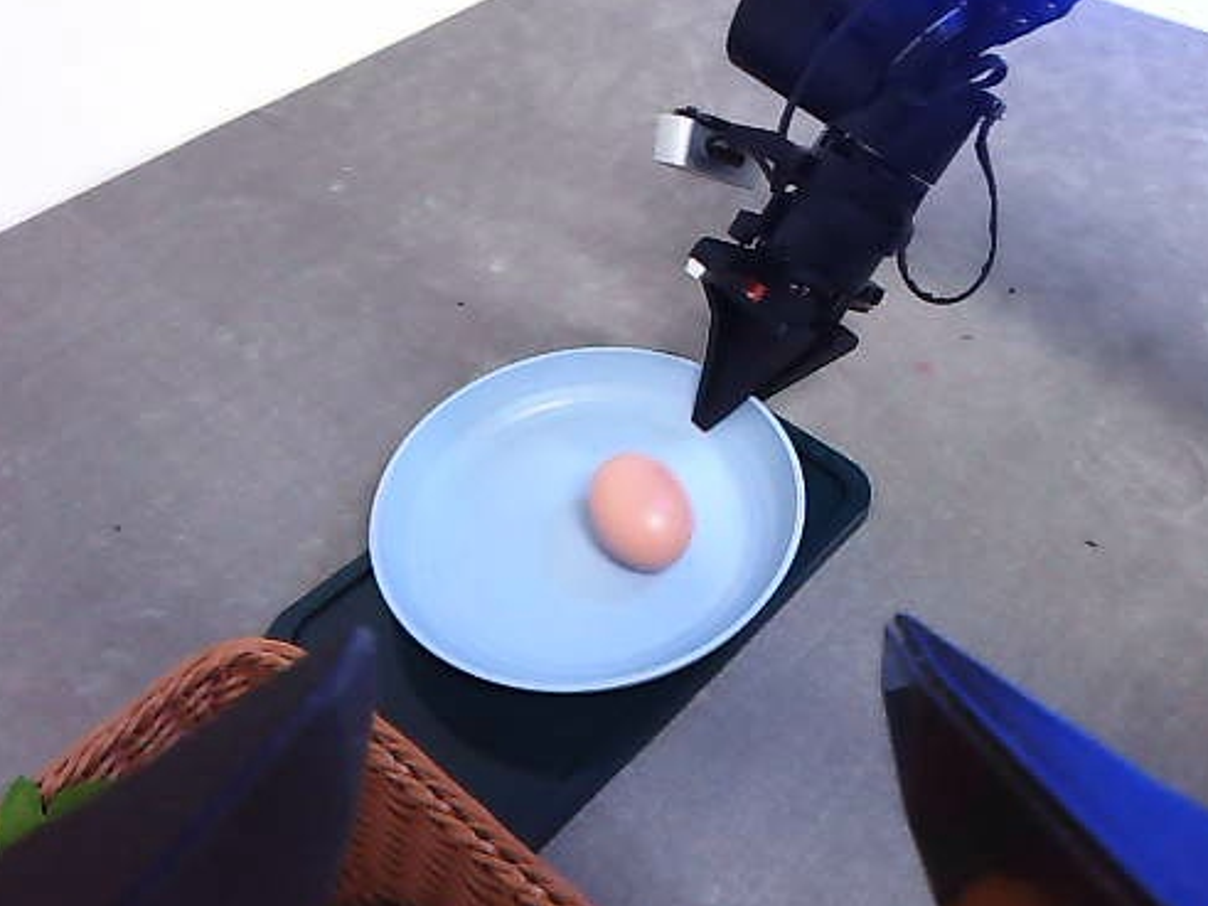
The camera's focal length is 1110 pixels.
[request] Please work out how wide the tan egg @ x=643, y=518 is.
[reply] 0.049 meters
